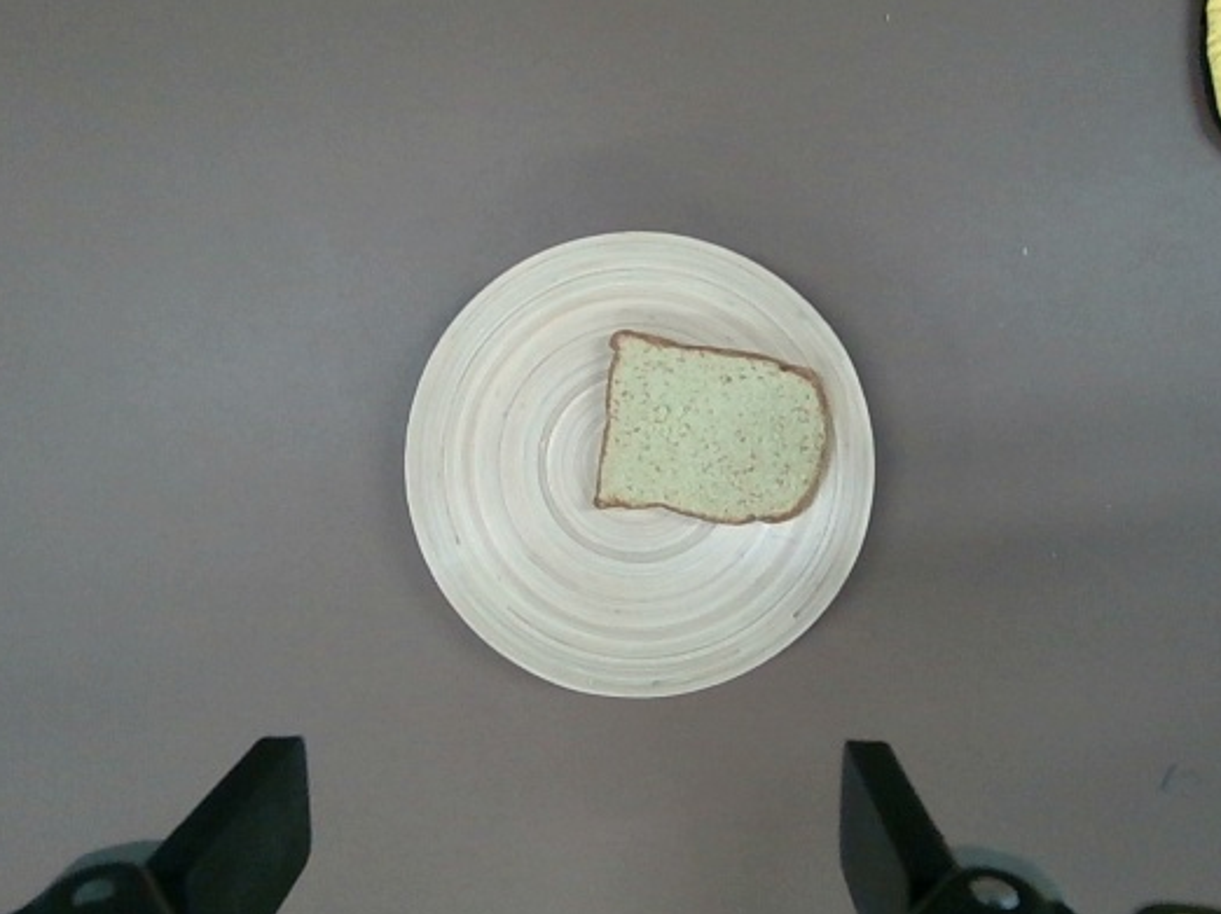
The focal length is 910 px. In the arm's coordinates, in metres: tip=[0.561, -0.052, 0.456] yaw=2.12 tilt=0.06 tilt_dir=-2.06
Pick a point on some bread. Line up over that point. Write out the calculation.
Bread: pixel (712, 431)
Spot straight below the gripper: (639, 520)
Error right in the image ≈ 0.048 m
Error up in the image ≈ 0.060 m
Image right, in the arm's axes = (cos(yaw), sin(yaw)) = (cos(2.12), sin(2.12)) = (-0.522, 0.853)
Image up, in the arm's axes = (-sin(yaw), cos(yaw)) = (-0.853, -0.522)
Move = error right * image right + error up * image up = 0.048 * (-0.522, 0.853) + 0.060 * (-0.853, -0.522) = (-0.076, 0.010) m
New position = tip + move = (0.561, -0.052) + (-0.076, 0.010) = (0.485, -0.042) m
Distance to move = sqrt((-0.076)^2 + 0.010^2) = 0.077 m
Already lined up (within 0.02 m)? 0.077 >= 0.02, so no
